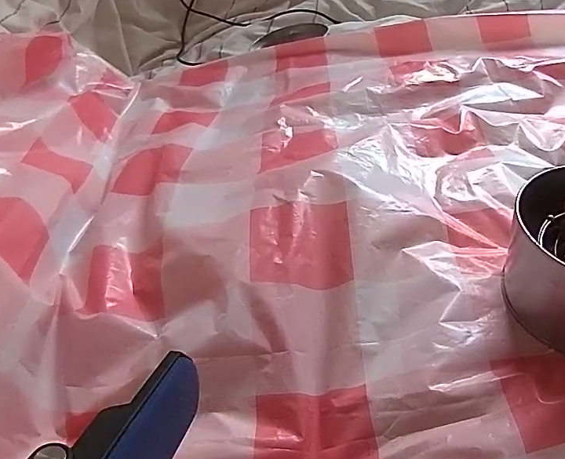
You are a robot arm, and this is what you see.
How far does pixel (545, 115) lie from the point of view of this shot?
About 13.5 inches
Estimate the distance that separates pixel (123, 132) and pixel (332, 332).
About 12.2 inches
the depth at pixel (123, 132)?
About 17.3 inches
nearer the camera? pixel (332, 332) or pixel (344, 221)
Pixel (332, 332)
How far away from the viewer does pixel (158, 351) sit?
About 9.0 inches
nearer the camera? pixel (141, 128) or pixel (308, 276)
Pixel (308, 276)
